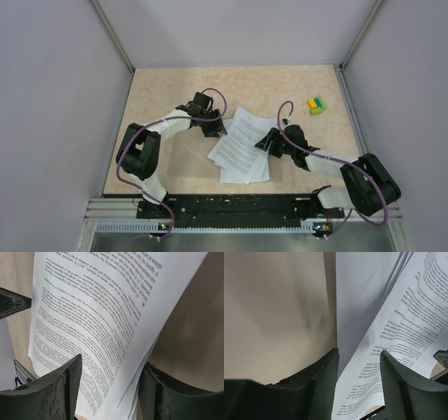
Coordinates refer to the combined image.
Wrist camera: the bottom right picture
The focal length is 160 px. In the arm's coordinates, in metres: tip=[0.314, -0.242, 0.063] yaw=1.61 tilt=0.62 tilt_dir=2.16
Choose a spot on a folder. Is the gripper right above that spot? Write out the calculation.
Folder: at (256, 300)
Going straight down, the gripper lands at: (337, 331)
Gap right in the image: about -0.068 m
Gap up in the image: about 0.051 m
Image right, in the arm's axes = (cos(yaw), sin(yaw)) = (cos(1.61), sin(1.61)) = (-0.039, 0.999)
Image up, in the arm's axes = (-sin(yaw), cos(yaw)) = (-0.999, -0.039)
Move = gap right * image right + gap up * image up = -0.068 * (-0.039, 0.999) + 0.051 * (-0.999, -0.039) = (-0.048, -0.070) m
New position = tip + move = (0.314, -0.242) + (-0.048, -0.070) = (0.266, -0.312) m
Length of the move = sqrt((-0.048)^2 + (-0.070)^2) = 0.085 m
Lined up (within 0.02 m)? 0.085 >= 0.02, so no
